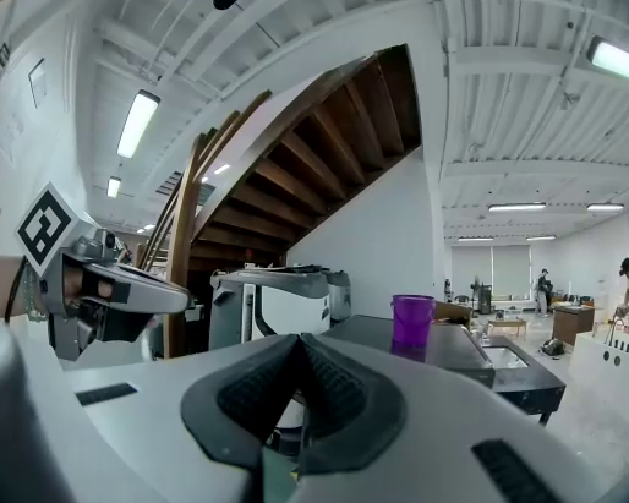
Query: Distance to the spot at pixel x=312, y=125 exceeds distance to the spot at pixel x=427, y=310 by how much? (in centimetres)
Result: 54.0 cm.
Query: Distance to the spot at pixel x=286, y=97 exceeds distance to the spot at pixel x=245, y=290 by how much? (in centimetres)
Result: 23.9 cm.
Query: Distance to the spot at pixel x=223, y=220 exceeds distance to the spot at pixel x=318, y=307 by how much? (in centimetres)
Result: 50.9 cm.
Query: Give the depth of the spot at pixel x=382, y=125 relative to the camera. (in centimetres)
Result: 145.1 cm.
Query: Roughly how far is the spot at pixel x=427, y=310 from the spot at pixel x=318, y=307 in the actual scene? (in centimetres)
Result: 54.4 cm.
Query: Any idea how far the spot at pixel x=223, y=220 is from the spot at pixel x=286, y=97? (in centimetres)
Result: 116.6 cm.
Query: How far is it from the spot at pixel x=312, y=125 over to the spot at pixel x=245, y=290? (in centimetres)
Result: 119.4 cm.
